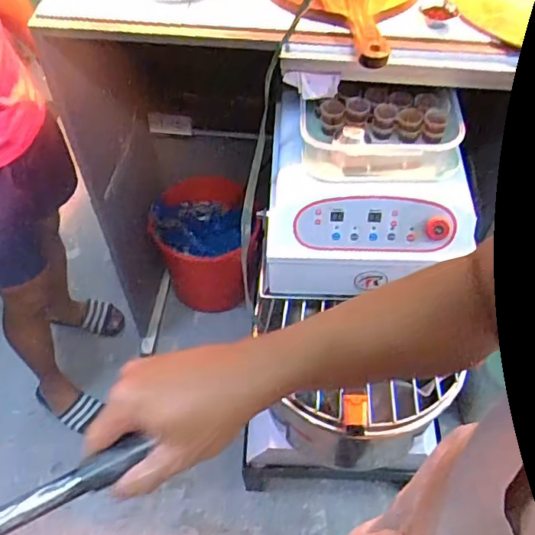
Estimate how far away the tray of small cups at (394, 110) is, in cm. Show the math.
Edges: (305, 111), (462, 118)
Physical size ≈ 27.5 cm
Size in pixels = sqrt((462 - 305)^2 + (118 - 111)^2) = 157 px
Focal length ≈ 540 px
Depth = focal length * physical size / size in pixels = 540 * 27.5 / 157 = 94.6 cm
